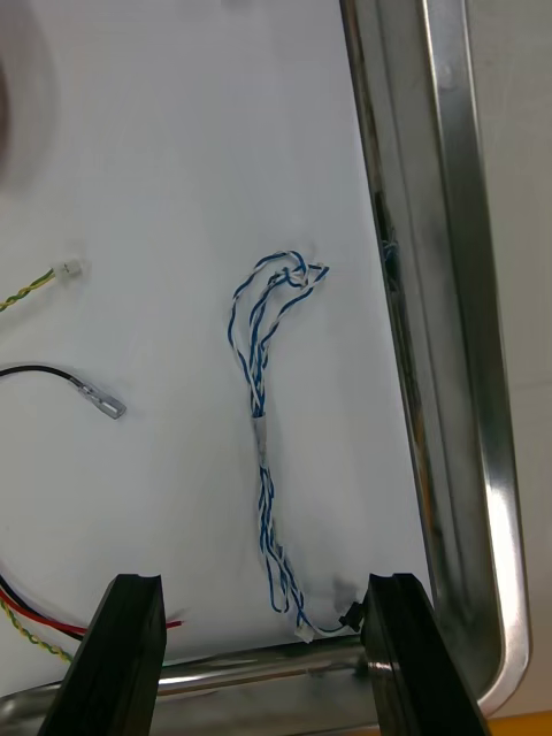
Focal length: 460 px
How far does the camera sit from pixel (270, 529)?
18.2 cm
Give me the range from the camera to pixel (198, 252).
15.4 cm
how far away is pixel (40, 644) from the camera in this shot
19.8 cm
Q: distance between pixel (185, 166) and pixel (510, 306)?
12.1 cm
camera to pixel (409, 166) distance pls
13.1 cm
